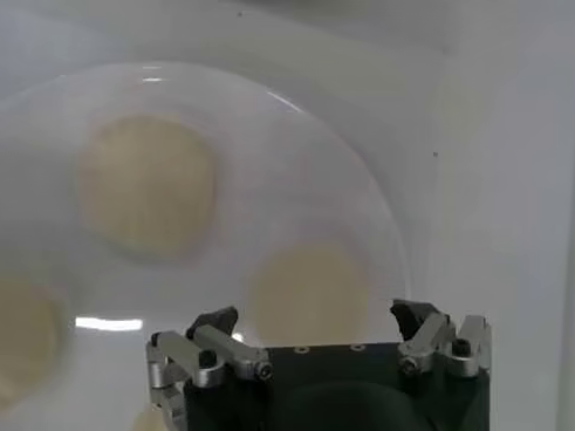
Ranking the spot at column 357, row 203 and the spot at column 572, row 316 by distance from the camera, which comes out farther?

The spot at column 572, row 316

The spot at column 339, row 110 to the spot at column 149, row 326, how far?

Approx. 20.6 cm

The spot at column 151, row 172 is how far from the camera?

Approx. 24.8 cm

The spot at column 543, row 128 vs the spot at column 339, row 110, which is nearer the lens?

The spot at column 339, row 110

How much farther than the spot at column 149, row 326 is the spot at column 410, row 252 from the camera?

Approx. 5.7 cm

